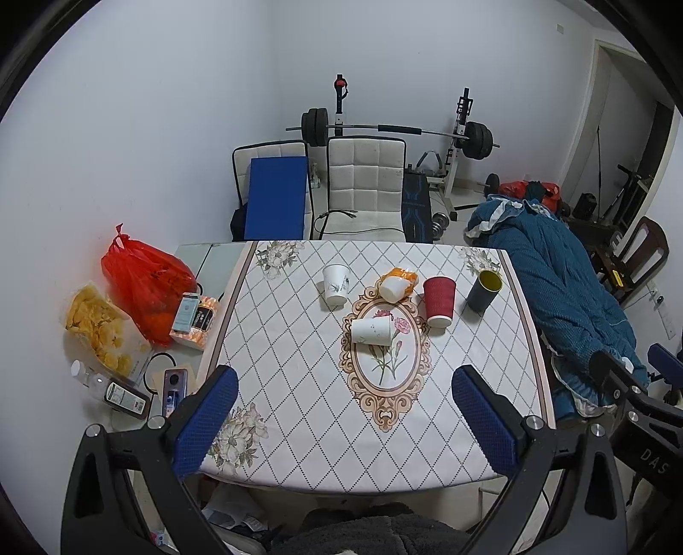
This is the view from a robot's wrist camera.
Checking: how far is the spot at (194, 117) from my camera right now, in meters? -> 0.741
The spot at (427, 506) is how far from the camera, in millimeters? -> 832
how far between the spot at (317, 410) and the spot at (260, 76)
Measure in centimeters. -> 188.1
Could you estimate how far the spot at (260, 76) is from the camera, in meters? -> 1.238
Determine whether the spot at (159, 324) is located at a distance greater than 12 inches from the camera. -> Yep.
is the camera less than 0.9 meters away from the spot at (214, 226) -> Nope.
